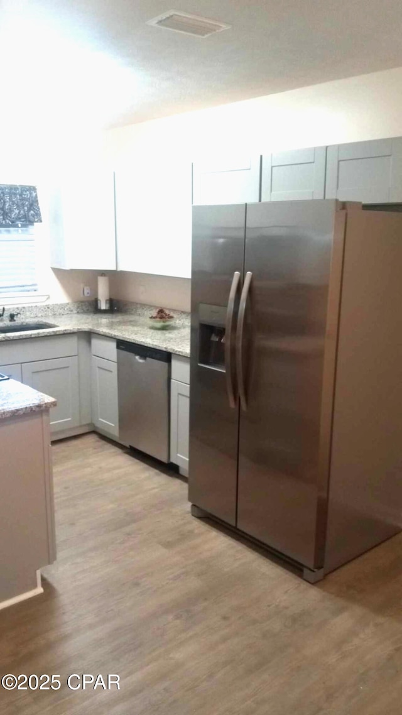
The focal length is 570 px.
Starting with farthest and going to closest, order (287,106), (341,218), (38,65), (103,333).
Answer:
(103,333) → (287,106) → (38,65) → (341,218)

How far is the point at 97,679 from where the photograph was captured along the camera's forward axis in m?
2.11

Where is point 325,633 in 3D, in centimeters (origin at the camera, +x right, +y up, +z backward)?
(52, -114, -236)

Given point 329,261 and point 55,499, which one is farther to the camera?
point 55,499

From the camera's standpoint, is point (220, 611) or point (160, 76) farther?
point (160, 76)

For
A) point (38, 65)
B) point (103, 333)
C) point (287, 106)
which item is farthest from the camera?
point (103, 333)

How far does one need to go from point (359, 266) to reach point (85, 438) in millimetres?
2795

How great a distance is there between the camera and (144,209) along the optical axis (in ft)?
13.6

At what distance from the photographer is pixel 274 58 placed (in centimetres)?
276

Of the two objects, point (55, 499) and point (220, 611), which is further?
point (55, 499)

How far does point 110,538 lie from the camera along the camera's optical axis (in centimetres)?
307

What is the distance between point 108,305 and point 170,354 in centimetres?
160

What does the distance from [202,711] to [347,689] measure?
1.76 ft

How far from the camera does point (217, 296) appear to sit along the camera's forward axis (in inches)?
115

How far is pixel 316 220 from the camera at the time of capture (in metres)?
2.40

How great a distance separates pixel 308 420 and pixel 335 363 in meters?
0.29

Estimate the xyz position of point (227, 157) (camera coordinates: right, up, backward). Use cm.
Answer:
(16, 121, -344)

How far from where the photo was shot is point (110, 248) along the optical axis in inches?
178

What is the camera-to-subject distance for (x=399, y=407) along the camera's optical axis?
296cm

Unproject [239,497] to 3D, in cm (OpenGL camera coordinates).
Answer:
(20, -74, -300)

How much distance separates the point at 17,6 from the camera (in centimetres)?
209

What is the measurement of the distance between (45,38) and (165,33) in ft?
1.67

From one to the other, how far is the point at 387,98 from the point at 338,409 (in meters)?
1.69
